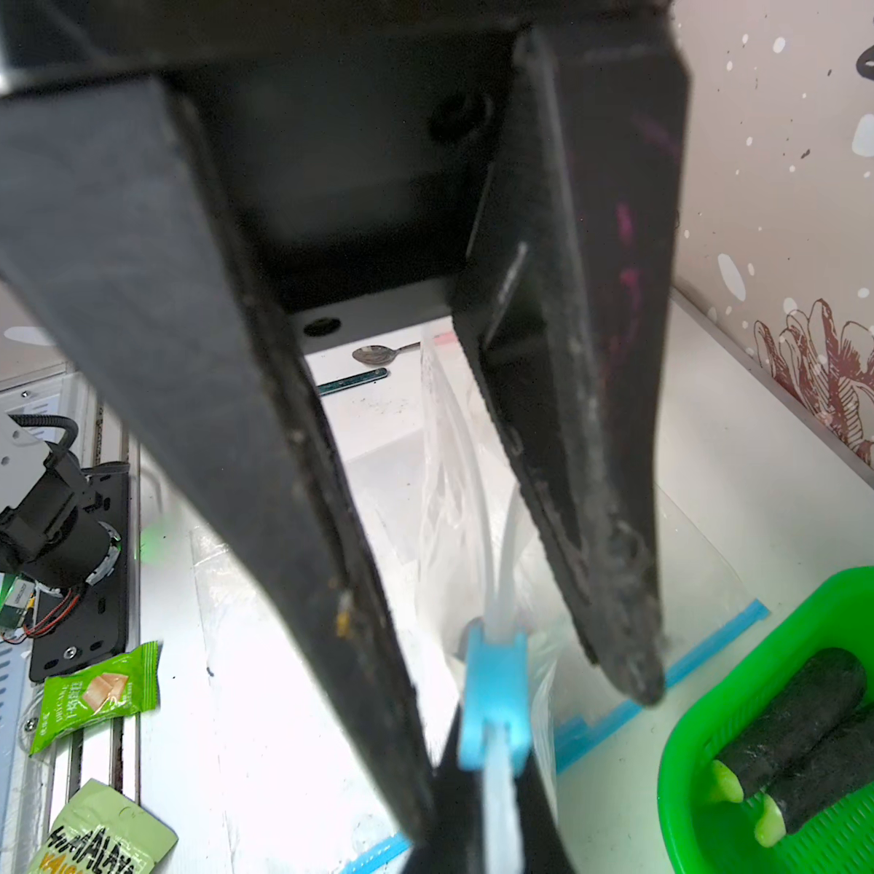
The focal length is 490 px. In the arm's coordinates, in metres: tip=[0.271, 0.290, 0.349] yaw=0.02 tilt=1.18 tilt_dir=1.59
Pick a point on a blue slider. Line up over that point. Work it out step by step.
Blue slider: at (494, 696)
Going straight down, the gripper lands at: (492, 842)
Error right in the image ~ 0.001 m
Error up in the image ~ -0.003 m
Image right, in the arm's axes = (cos(yaw), sin(yaw)) = (cos(0.02), sin(0.02)) = (1.000, 0.020)
Image up, in the arm's axes = (-sin(yaw), cos(yaw)) = (-0.020, 1.000)
Move = error right * image right + error up * image up = 0.001 * (1.000, 0.020) + (-0.003) * (-0.020, 1.000) = (0.001, -0.003) m
Goal = tip + move = (0.271, 0.290) + (0.001, -0.003) = (0.272, 0.287) m
Length of the move = sqrt(0.001**2 + (-0.003)**2) = 0.003 m
Already lined up (within 0.02 m)? 0.003 < 0.02, so yes
